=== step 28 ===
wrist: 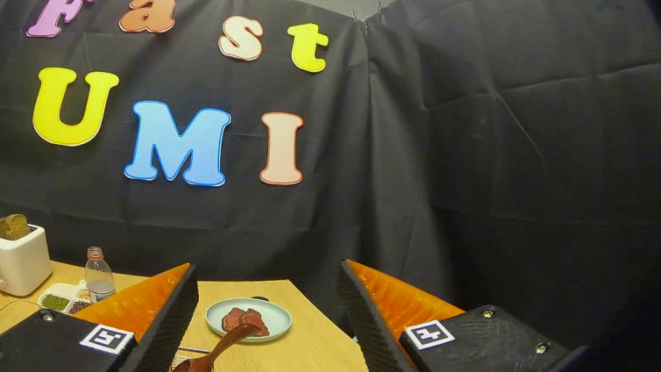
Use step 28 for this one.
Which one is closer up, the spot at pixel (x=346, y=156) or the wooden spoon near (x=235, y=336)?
The wooden spoon near (x=235, y=336)

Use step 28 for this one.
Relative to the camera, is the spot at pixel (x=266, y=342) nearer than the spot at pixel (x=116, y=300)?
No

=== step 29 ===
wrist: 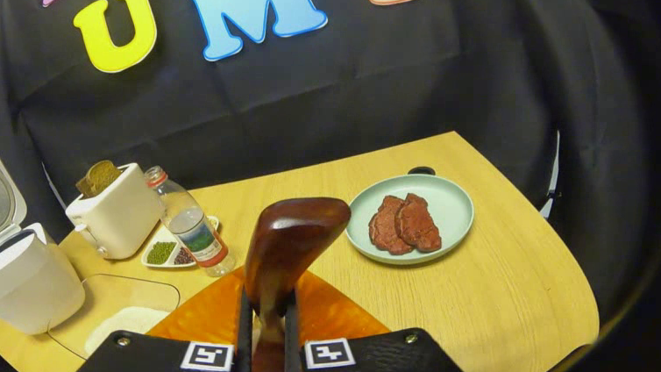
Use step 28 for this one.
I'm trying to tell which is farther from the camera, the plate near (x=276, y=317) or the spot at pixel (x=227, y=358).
The plate near (x=276, y=317)

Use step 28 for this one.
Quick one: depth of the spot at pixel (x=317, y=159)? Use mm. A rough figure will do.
1130 mm

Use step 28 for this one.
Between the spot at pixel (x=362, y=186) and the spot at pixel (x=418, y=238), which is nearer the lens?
The spot at pixel (x=418, y=238)

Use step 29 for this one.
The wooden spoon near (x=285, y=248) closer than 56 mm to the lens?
No

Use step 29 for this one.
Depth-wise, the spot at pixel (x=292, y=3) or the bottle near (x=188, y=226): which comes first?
The bottle near (x=188, y=226)

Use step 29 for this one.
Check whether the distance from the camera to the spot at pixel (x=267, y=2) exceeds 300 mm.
Yes

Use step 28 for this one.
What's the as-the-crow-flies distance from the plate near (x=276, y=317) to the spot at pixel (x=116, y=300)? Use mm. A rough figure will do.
601 mm

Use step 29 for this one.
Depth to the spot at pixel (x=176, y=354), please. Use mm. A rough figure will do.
63 mm

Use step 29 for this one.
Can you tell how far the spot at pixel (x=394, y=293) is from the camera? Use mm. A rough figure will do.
332 mm

